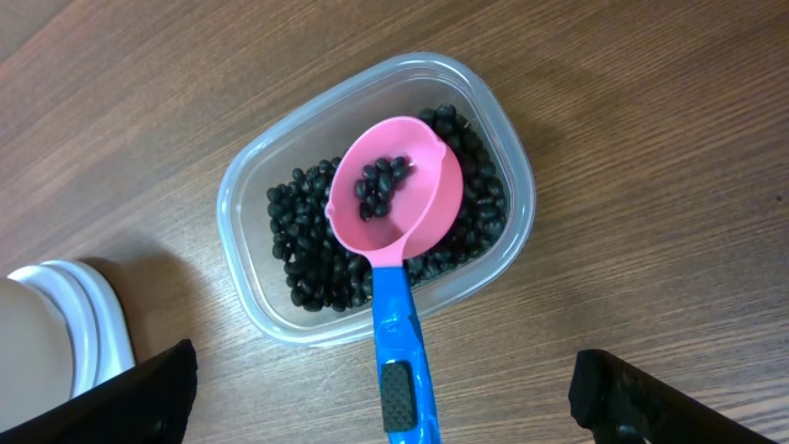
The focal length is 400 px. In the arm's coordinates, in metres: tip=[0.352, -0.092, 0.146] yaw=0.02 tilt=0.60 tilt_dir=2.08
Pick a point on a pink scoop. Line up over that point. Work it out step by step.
Pink scoop: at (395, 185)
Where the gripper would land: (472, 302)
Error right in the picture ≈ -0.040 m
Error up in the picture ≈ 0.069 m
Picture right, in the arm's axes = (cos(yaw), sin(yaw)) = (cos(0.02), sin(0.02)) = (1.000, 0.020)
Picture up, in the arm's axes = (-sin(yaw), cos(yaw)) = (-0.020, 1.000)
Move = error right × picture right + error up × picture up = -0.040 × (1.000, 0.020) + 0.069 × (-0.020, 1.000) = (-0.041, 0.068) m
Target = tip + move = (0.352, -0.092) + (-0.041, 0.068) = (0.311, -0.024) m
Distance to move = √((-0.041)² + 0.068²) = 0.079 m
Lined up before moving (within 0.02 m)? 0.079 ≥ 0.02, so no
